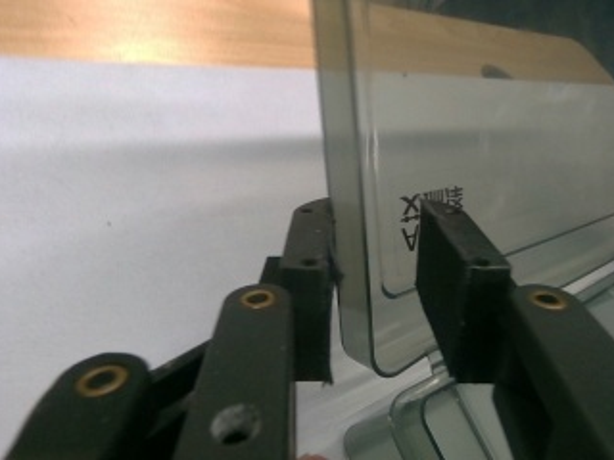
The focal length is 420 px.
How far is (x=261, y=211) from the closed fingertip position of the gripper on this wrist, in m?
0.052

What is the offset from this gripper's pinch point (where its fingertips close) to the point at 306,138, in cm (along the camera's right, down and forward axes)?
(-1.7, -4.1, 6.8)

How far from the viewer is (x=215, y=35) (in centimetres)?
22.7

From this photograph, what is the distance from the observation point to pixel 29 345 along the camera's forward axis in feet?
0.339

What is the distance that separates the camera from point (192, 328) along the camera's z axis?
0.120 meters

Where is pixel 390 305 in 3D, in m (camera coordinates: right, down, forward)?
(0.023, 0.021, 0.115)

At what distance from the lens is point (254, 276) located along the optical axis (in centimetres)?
13.6

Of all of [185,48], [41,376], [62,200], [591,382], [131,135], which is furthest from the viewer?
[185,48]

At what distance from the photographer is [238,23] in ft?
0.788

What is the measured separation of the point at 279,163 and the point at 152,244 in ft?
0.196

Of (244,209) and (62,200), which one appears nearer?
(62,200)

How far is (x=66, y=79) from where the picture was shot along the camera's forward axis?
0.148m

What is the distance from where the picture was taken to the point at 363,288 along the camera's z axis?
10.5 centimetres

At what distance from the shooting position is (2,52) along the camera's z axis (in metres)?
0.170

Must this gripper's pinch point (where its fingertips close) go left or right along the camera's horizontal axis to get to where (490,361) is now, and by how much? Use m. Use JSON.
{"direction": "right", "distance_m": 0.019}

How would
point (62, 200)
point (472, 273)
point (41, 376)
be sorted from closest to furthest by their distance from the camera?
1. point (472, 273)
2. point (41, 376)
3. point (62, 200)

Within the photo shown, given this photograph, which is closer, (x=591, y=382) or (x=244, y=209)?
(x=591, y=382)

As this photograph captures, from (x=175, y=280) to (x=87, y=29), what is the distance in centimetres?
13.9

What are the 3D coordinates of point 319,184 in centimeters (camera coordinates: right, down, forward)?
(0.5, -1.8, 16.9)

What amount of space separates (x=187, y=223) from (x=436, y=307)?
3.29 inches

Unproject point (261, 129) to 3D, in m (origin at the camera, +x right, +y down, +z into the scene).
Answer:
(-0.018, -0.041, 0.172)

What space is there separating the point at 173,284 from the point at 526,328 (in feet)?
0.314

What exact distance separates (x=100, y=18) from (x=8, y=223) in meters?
0.129

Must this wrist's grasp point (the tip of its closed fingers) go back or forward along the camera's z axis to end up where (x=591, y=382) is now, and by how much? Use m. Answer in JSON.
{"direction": "back", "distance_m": 0.060}

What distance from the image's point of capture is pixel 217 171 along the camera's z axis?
0.500ft

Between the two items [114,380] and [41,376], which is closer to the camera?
[114,380]
